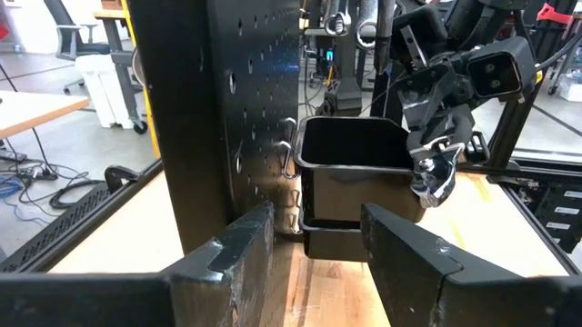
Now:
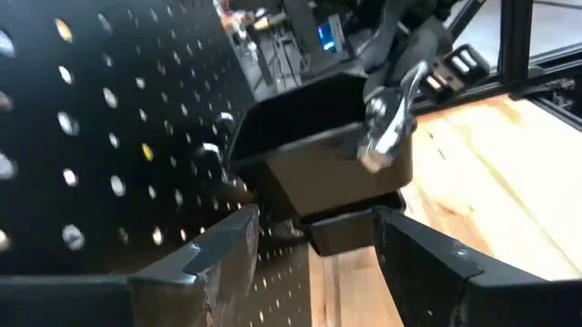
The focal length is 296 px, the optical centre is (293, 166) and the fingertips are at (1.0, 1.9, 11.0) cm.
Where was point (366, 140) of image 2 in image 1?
[422, 186]
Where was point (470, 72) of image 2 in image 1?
[475, 153]
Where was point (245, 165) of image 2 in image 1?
[309, 169]
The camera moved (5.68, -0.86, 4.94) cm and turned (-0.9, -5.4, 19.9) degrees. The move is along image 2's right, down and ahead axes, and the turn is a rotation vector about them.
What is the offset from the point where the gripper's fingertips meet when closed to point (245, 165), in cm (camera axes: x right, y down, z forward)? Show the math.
Match in image 1: (309, 169)
Lens distortion: small
Corrected for the turn = (309, 169) rotated by (0.9, 5.4, -19.9) degrees = (336, 154)
Shift in x = 336 - 245 = 91 px
Pixels from centre = 336 - 293 = 43 px
Depth = (focal length · move right - pixels from centre · move ahead) / shift = (296 · 5.68 - 43 · 4.94) / 91 = (1681.28 - 212.42) / 91 = 1468.86 / 91 = 16.1 cm
Right of the camera = (x - centre x) · depth / focal length = (245 - 293) · 16.1 / 296 = -2.6 cm
Down from the camera = (y - centre y) · depth / focal length = (165 - 166) · 16.1 / 296 = -0.1 cm
Offset = (right, down, depth) - fingertips = (-2.6, -0.1, 16.1) - (1.0, 1.9, 11.0) = (-3.6, -2.0, 5.1) cm
Would closing now pinch that exact spot? no
